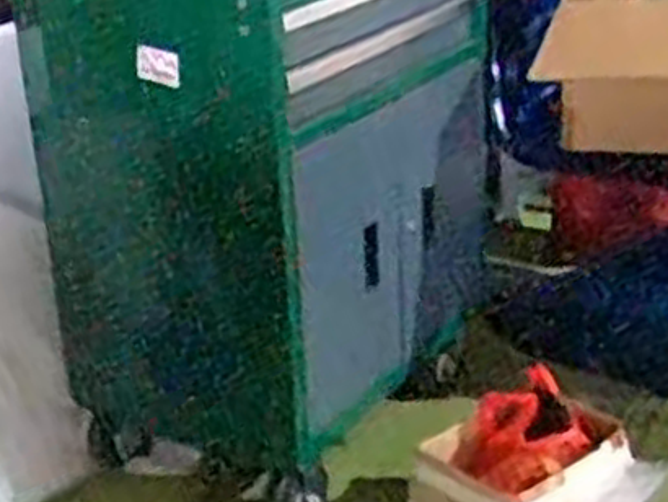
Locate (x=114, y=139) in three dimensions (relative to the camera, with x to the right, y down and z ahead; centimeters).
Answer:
(-32.2, -16.4, 166.8)

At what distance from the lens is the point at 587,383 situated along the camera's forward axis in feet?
7.186

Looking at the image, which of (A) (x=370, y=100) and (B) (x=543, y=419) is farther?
(A) (x=370, y=100)

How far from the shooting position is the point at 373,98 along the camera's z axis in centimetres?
189.4

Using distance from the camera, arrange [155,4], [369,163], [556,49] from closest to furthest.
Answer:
1. [155,4]
2. [369,163]
3. [556,49]

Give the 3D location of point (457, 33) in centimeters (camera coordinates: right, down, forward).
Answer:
(20.0, -35.7, 192.6)

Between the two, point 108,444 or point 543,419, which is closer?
point 543,419

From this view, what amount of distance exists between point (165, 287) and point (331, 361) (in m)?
0.421

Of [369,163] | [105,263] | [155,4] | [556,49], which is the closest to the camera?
[155,4]

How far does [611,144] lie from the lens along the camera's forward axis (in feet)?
6.907

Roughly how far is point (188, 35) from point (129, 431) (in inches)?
26.25

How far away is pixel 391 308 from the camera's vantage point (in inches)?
75.25

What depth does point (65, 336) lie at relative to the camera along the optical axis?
6.121 feet

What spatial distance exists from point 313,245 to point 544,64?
62.6 centimetres

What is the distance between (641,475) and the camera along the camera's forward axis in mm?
1632

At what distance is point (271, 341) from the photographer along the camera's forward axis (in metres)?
1.657

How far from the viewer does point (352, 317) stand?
1967mm

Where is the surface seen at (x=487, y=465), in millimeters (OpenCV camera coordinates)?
(213, 299, 1619)

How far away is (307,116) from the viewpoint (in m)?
1.828

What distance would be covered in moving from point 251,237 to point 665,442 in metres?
0.954

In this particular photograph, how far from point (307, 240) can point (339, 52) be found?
32.5 centimetres

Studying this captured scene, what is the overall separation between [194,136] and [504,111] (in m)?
0.676
